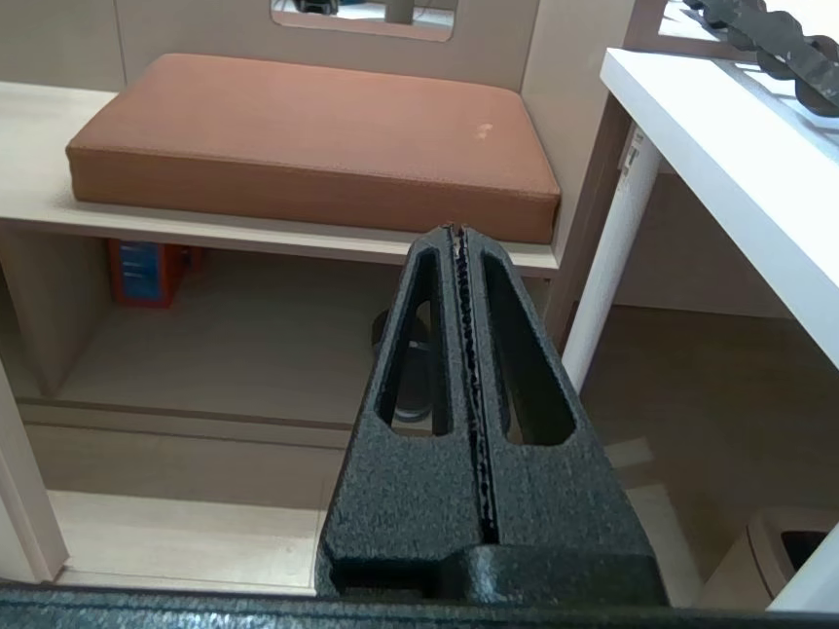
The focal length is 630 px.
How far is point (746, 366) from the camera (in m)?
1.363
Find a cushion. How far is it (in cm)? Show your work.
Pixel: (313, 136)
Edges: (88, 123), (550, 165)
Size in pixels = sqrt((550 - 88)**2 + (165 - 123)**2) = 464 px
Physical size ~ 66.4 cm
Distance from the camera = focal length * physical size / size in pixels = 630 * 66.4 / 464 = 90.2 cm
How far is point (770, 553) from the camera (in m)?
0.690
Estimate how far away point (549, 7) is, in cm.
103.6
